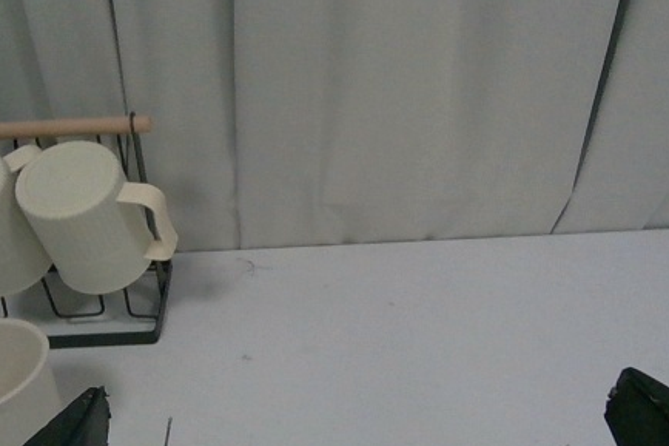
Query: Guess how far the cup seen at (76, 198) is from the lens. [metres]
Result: 0.423 metres.
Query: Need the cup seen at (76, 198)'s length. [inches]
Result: 4.7 inches.
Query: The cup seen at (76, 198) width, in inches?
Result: 3.3 inches.
